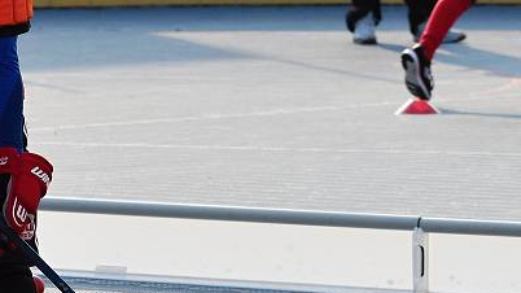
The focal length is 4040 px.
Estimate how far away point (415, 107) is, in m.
20.219
